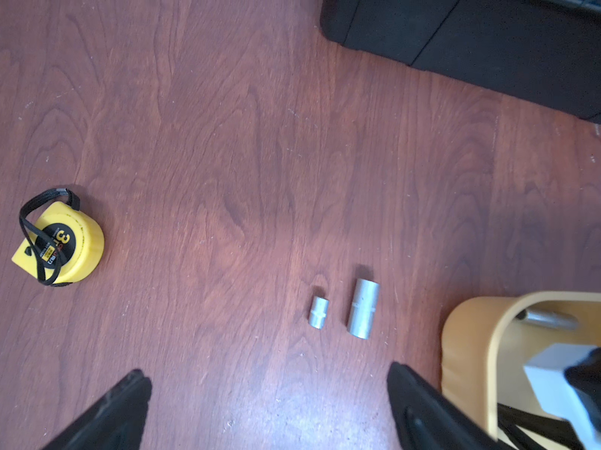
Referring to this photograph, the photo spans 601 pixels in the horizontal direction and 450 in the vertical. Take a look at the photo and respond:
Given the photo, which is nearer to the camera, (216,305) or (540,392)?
(540,392)

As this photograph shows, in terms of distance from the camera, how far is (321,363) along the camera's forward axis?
228mm

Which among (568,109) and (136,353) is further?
(568,109)

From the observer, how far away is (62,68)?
0.728ft

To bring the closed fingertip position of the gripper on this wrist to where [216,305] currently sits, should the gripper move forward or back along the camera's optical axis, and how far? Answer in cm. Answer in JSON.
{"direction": "forward", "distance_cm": 12.6}

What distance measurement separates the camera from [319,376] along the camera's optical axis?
8.93 inches

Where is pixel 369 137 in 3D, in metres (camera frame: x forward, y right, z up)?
(0.261, 0.066, 0.081)

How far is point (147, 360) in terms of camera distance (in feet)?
0.671

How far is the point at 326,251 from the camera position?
24.1 cm

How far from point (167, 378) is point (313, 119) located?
0.859 ft

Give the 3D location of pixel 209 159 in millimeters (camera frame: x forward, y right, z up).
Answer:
(233, -88, 58)

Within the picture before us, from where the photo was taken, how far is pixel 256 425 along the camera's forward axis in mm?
213

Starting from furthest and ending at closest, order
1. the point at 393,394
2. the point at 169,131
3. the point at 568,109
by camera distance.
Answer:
the point at 568,109 > the point at 169,131 > the point at 393,394

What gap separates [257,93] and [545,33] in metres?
0.225

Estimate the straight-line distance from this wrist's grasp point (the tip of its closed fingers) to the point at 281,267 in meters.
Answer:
0.140

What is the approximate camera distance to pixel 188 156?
0.231 meters

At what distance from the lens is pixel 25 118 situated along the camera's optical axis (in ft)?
0.692

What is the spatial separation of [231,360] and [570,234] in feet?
1.139

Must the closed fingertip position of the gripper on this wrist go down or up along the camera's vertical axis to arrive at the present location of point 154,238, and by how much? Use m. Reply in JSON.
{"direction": "up", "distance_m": 0.041}

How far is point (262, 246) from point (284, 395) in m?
0.124

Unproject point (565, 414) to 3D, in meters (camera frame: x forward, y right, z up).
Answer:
(0.157, 0.146, -0.099)

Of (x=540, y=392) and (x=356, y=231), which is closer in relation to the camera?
(x=540, y=392)

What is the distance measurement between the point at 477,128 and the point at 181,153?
11.62 inches

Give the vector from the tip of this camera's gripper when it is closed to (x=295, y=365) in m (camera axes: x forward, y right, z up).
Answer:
(0.131, 0.005, -0.065)

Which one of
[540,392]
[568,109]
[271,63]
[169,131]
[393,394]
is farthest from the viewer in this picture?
[568,109]

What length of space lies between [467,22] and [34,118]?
1.249 ft

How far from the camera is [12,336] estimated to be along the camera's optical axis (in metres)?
0.189
